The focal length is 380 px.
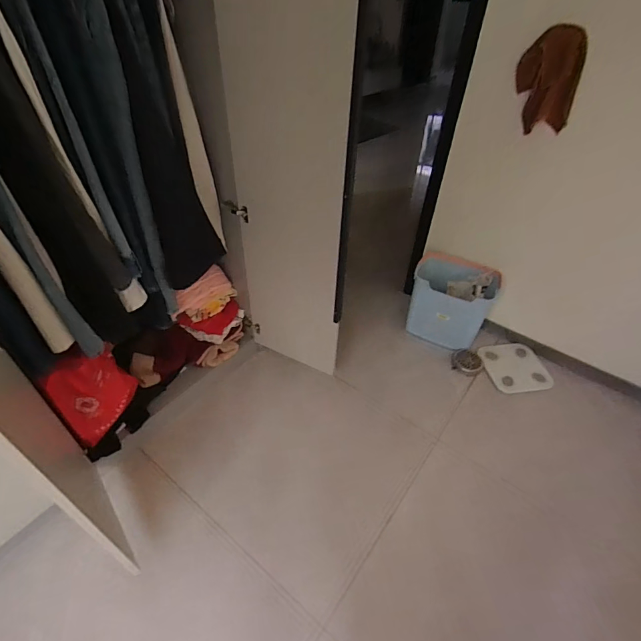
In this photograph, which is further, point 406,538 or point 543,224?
point 543,224

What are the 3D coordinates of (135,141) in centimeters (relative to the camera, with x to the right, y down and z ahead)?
(-48.6, -47.0, 100.8)

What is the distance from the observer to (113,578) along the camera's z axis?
1156 millimetres

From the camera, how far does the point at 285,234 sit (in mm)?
1311

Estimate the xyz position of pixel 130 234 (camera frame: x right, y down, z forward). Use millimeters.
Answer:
(-539, -243, 1086)

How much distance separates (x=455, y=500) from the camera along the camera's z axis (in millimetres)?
1469

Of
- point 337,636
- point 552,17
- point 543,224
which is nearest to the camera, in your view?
point 337,636

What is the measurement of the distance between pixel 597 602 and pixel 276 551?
3.329 feet

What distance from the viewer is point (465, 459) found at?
149.4 cm

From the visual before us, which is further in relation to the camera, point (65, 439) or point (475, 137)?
point (475, 137)

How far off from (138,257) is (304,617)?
1162mm

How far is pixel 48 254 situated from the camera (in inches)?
38.98

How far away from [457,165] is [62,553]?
2.12 m

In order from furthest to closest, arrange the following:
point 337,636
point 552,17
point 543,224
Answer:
point 543,224 > point 552,17 > point 337,636

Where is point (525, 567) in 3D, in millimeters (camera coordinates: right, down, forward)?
(706, 848, 1315)

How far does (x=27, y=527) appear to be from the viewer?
1262 millimetres

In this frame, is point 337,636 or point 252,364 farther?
point 252,364

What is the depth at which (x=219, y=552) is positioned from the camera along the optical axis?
4.018ft

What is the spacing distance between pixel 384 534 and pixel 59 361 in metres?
1.14

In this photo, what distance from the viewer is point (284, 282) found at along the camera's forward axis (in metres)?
1.46

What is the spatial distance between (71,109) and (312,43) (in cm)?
58.2

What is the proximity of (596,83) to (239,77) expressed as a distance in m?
1.10

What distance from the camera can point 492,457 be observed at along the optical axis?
4.980ft
